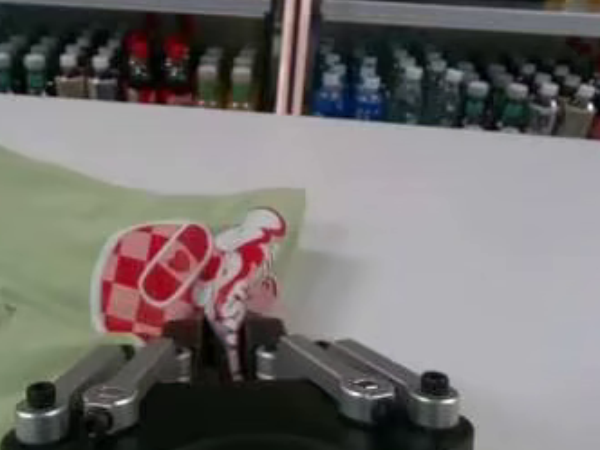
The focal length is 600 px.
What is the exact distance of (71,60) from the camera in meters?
1.209

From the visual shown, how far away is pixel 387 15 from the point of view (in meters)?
1.162

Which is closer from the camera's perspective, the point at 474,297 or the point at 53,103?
the point at 474,297

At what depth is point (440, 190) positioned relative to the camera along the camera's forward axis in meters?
0.343

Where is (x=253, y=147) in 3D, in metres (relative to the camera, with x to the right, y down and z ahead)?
(-0.029, -0.048, 0.369)

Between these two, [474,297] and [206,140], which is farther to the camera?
[206,140]

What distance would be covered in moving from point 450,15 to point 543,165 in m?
0.875

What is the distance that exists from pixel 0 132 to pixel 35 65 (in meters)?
0.973

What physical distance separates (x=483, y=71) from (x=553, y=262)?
1186 mm

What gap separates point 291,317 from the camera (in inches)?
9.80

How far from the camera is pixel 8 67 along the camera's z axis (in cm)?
120.5

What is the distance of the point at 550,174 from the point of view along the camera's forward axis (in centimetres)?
37.3

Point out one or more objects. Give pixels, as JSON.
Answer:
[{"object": "red-and-white chest graphic", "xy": [190, 271]}]

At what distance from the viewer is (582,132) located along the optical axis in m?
1.307

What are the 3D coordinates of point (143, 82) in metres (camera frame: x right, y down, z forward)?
(-0.326, -0.295, 1.221)

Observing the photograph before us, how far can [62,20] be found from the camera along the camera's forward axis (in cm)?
139.0

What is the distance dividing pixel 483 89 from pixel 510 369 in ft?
3.697
